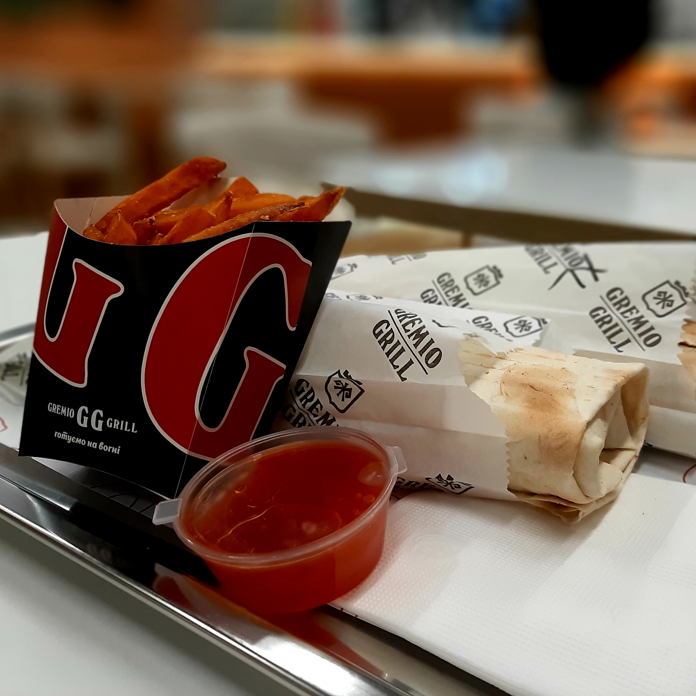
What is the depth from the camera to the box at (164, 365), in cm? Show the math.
Edges: (201, 238), (164, 497)
Actual size across the line of sight ≈ 10.6 cm
Size in the image = √((201 − 164)² + (497 − 238)²) = 262 px
Focal length ≈ 700 px
Distance = focal length × actual size / size in the image = 700 × 10.6 / 262 = 28.3 cm
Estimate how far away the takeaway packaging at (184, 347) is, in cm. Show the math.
Edges: (203, 238), (167, 496)
Actual size across the line of sight ≈ 10.6 cm
Size in the image = √((203 − 167)² + (496 − 238)²) = 260 px
Distance = focal length × actual size / size in the image = 700 × 10.6 / 260 = 28.5 cm
